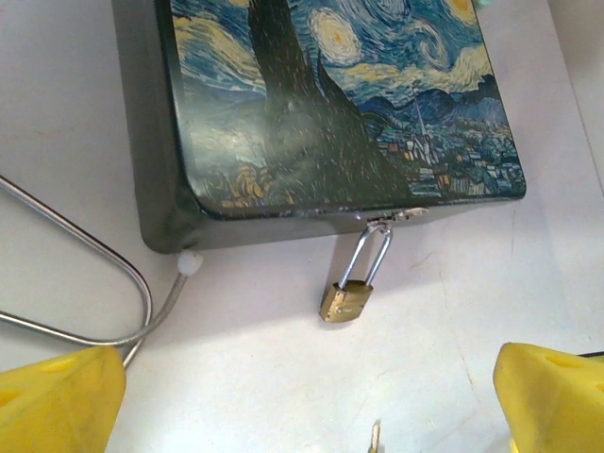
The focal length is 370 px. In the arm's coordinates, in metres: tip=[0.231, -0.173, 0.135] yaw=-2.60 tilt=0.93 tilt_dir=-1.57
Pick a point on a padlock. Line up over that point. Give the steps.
Padlock: at (343, 301)
Where the gripper would land: (173, 354)
Gap right in the picture ≈ 0.096 m
Gap up in the picture ≈ 0.030 m
Picture right, in the arm's axes = (cos(yaw), sin(yaw)) = (cos(-2.60), sin(-2.60)) = (-0.857, -0.516)
Picture up, in the arm's axes = (-sin(yaw), cos(yaw)) = (0.516, -0.857)
Move = gap right × picture right + gap up × picture up = 0.096 × (-0.857, -0.516) + 0.030 × (0.516, -0.857) = (-0.067, -0.075) m
New position = tip + move = (0.231, -0.173) + (-0.067, -0.075) = (0.164, -0.248) m
Length of the move = √((-0.067)² + (-0.075)²) = 0.101 m
Lined up before the move (within 0.02 m)? 0.101 ≥ 0.02, so no
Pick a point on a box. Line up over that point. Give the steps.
Box: at (330, 104)
Where the gripper would land: (173, 354)
Gap right in the picture ≈ 0.037 m
Gap up in the picture ≈ 0.110 m
Picture right, in the arm's axes = (cos(yaw), sin(yaw)) = (cos(-2.60), sin(-2.60)) = (-0.857, -0.516)
Picture up, in the arm's axes = (-sin(yaw), cos(yaw)) = (0.516, -0.857)
Move = gap right × picture right + gap up × picture up = 0.037 × (-0.857, -0.516) + 0.110 × (0.516, -0.857) = (0.025, -0.113) m
New position = tip + move = (0.231, -0.173) + (0.025, -0.113) = (0.256, -0.286) m
Length of the move = √(0.025² + (-0.113)²) = 0.116 m
Lined up before the move (within 0.02 m)? 0.116 ≥ 0.02, so no
